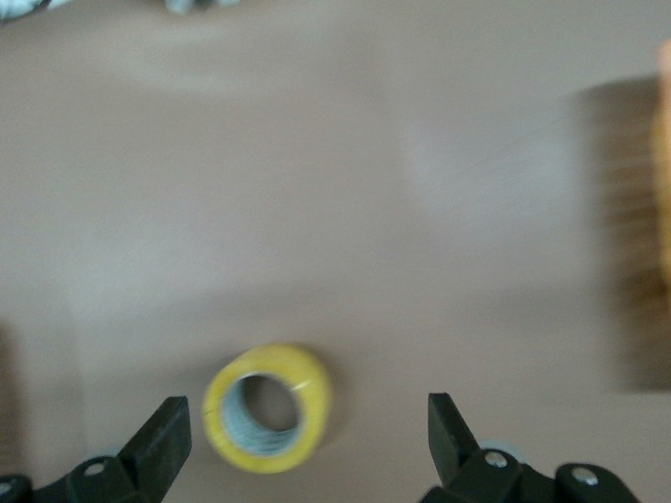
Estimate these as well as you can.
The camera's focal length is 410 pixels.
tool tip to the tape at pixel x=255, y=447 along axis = 197 mm.
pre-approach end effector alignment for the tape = Left: 65 mm, down: 146 mm.
